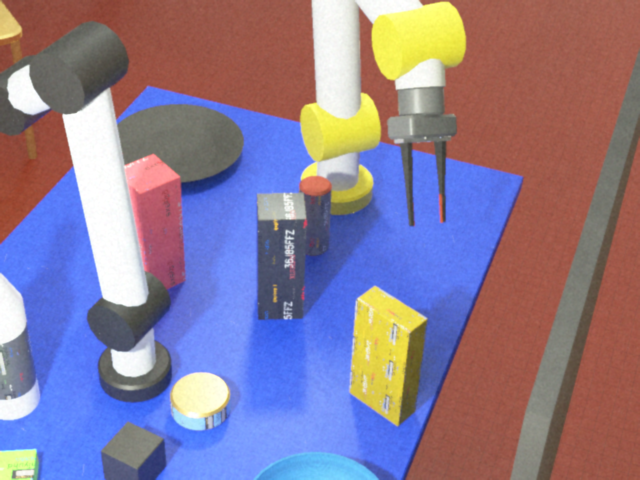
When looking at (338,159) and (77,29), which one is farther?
(338,159)

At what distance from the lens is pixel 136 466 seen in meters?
1.471

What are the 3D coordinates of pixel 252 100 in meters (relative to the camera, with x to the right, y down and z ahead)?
(-0.235, -0.487, 3.968)

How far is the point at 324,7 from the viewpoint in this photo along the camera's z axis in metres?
1.793

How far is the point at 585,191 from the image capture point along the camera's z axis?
11.910 ft

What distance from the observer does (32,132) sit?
3602mm

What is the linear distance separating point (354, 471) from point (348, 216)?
590 millimetres

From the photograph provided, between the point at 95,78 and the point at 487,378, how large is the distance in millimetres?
1891

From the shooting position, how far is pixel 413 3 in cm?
167.7

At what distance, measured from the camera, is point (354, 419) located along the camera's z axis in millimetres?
1623

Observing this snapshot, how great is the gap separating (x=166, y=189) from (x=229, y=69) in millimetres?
2483

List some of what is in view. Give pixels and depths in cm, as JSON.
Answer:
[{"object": "can", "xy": [317, 213], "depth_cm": 183.1}, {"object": "box", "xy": [158, 218], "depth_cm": 171.9}]

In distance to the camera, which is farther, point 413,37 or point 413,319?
point 413,37

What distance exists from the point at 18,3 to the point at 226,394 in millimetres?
3227

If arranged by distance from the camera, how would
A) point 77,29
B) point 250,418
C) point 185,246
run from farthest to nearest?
point 185,246 > point 250,418 > point 77,29

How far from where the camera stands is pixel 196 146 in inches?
83.26

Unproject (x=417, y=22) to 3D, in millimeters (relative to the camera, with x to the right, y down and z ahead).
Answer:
(141, -315, 1645)

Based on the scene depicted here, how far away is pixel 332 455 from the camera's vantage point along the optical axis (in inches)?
59.25
